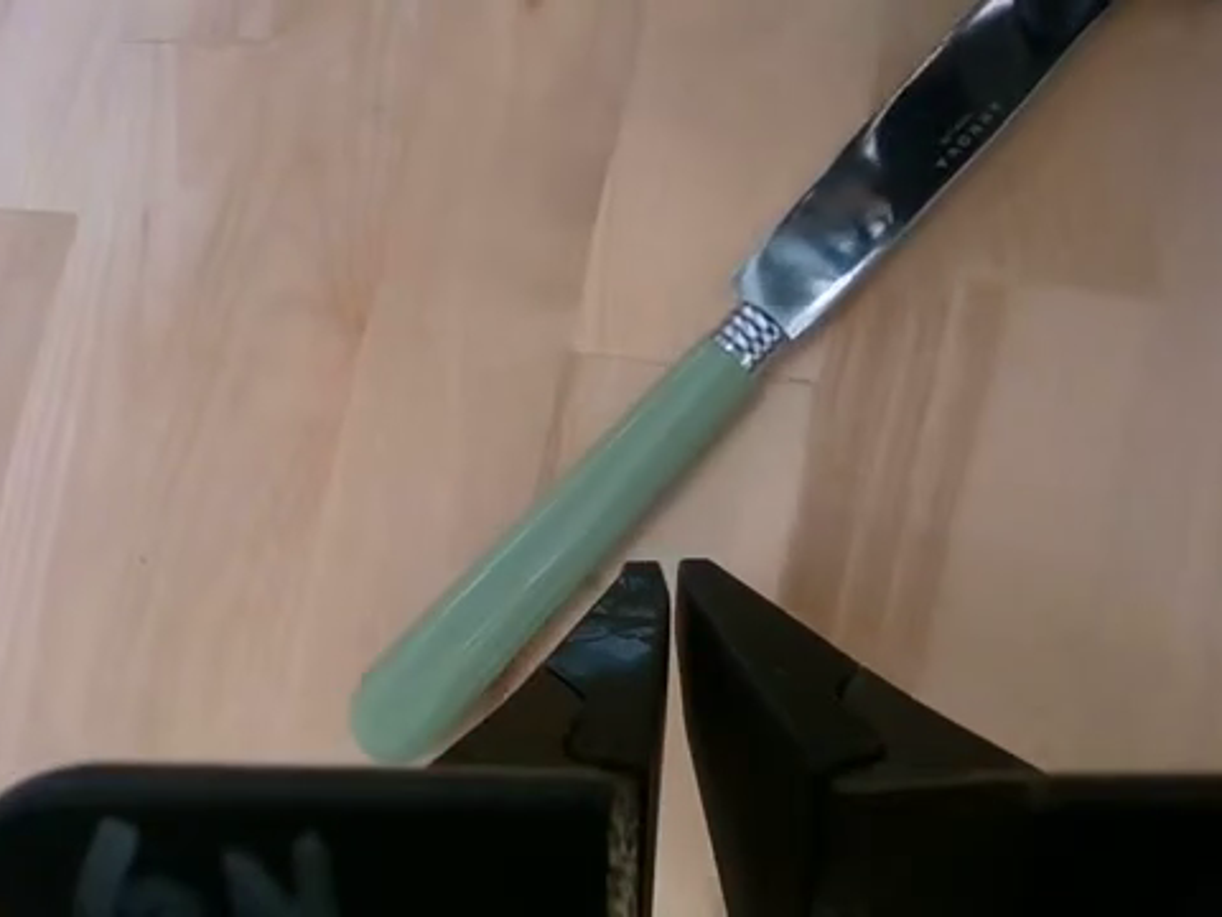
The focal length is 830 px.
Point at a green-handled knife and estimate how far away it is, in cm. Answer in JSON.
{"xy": [955, 103], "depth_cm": 13.9}
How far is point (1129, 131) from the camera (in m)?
0.13
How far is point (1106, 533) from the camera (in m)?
0.12
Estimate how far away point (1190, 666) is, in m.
0.12
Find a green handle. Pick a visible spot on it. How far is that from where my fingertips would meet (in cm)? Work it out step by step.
Where the fingertips would meet: pixel (668, 609), depth ~ 11.0 cm
Green handle: pixel (436, 671), depth ~ 15.3 cm
Forward = object depth - fingertip depth = 15.3 - 11.0 = 4.3 cm
Right of the fingertips ~ -3.9 cm
Down from the fingertips ~ 1.9 cm
Distance = sqrt(forward**2 + right**2 + down**2) = sqrt(4.3**2 + (-3.9)**2 + 1.9**2) = 6.1 cm
